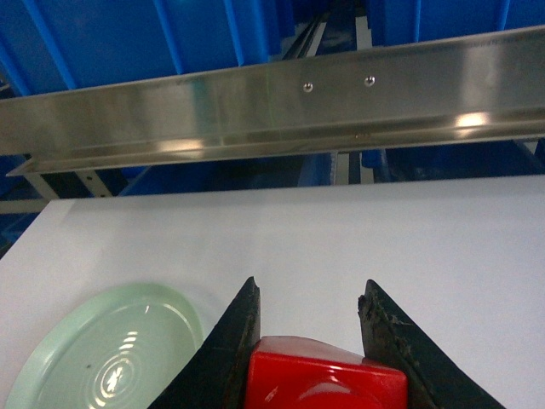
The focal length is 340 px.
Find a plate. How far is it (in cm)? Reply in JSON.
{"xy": [117, 349], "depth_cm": 32.4}
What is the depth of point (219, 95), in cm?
34.3
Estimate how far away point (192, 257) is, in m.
0.398
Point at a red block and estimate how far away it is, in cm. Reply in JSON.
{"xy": [295, 372], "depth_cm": 6.9}
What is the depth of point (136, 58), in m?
0.334
